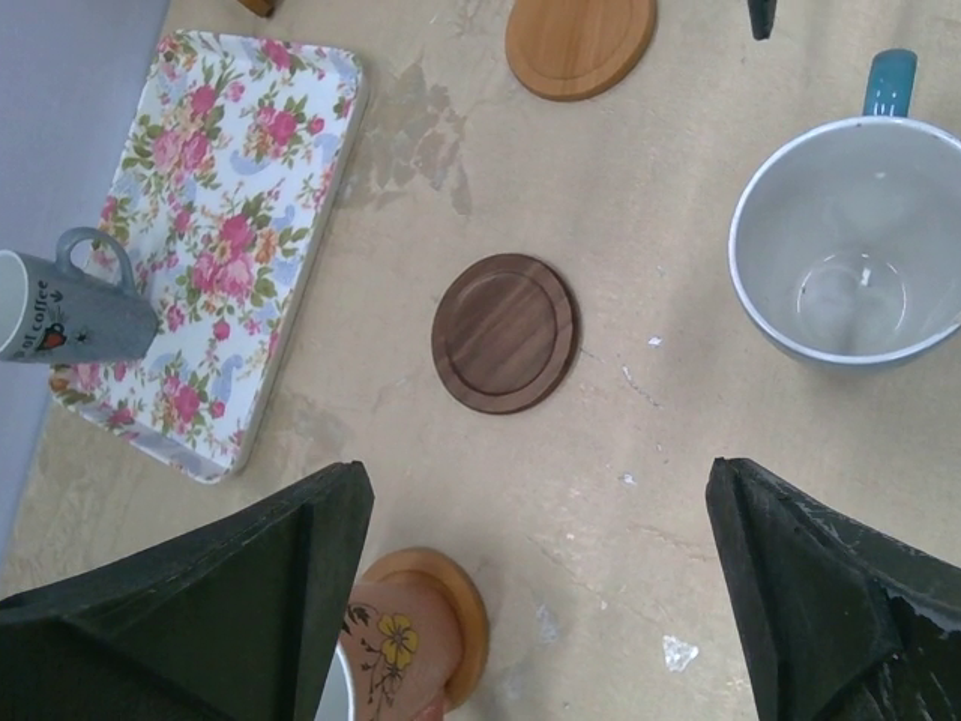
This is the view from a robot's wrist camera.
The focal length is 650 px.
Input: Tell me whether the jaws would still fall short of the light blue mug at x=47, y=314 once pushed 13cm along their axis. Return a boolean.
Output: True
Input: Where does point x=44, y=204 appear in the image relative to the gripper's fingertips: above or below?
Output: In the image, point x=44, y=204 is above the gripper's fingertips.
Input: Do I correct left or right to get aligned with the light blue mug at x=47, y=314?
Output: That's left.
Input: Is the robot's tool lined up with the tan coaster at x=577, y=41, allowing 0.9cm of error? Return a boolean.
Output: False
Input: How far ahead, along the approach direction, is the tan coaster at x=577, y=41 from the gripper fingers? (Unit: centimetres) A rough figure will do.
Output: I'd say 30cm.
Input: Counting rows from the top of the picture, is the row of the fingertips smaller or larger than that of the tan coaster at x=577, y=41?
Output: The row number is larger for the fingertips.
